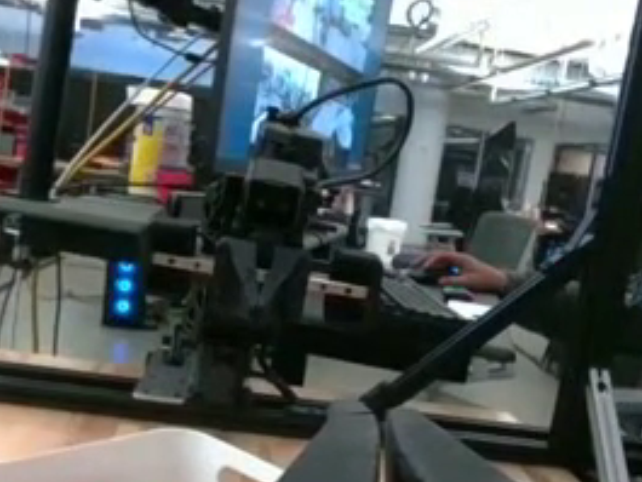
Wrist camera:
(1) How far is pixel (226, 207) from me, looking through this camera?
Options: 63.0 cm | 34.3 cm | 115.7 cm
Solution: 63.0 cm
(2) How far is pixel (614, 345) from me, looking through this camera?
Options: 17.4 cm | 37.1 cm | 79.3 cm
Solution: 79.3 cm
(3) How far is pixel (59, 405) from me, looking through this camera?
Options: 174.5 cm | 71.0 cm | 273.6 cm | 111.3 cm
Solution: 71.0 cm
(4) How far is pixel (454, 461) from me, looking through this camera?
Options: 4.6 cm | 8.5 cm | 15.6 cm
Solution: 8.5 cm
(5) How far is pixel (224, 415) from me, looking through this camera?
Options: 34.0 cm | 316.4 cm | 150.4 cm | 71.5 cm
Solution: 71.5 cm
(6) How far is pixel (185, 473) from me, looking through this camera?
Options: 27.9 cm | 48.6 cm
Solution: 48.6 cm
